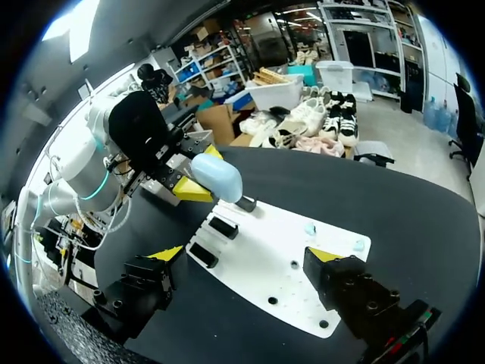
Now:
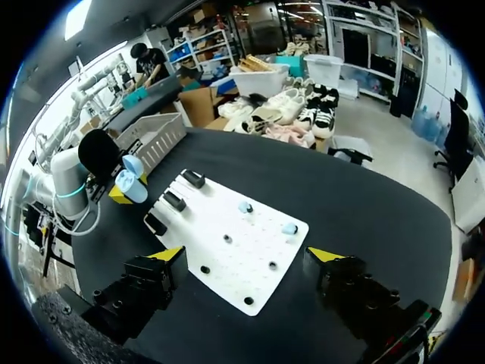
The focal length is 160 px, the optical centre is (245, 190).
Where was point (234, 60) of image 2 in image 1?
[243, 75]
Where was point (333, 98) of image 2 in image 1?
[351, 104]
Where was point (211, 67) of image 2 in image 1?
[222, 84]
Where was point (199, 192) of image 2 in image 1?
[250, 215]
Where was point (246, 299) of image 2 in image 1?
[320, 322]
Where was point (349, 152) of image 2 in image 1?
[371, 156]
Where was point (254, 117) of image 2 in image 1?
[281, 131]
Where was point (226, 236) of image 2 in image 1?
[292, 262]
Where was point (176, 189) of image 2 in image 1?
[222, 213]
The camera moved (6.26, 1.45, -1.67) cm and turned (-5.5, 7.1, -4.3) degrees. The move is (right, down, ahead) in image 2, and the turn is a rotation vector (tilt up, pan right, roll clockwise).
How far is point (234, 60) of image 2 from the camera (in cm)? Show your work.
Match in image 1: (243, 75)
Lens distortion: too large to triangulate
Estimated depth ≈ 252.7 cm
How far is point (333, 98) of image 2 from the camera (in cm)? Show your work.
Match in image 1: (351, 104)
Lens distortion: too large to triangulate
Estimated depth ≈ 77.2 cm
